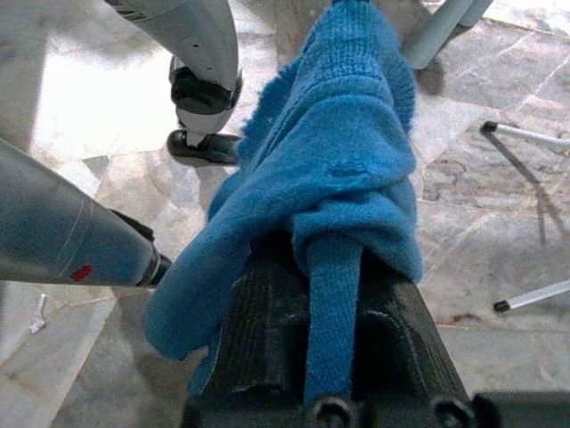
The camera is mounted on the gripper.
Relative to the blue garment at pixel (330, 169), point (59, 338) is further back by 62.9 centimeters.
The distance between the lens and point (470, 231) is 92.1 centimeters.
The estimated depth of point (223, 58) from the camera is 40.5 centimeters.
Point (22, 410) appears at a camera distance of 66.1 centimeters.
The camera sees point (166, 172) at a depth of 79.2 centimeters.
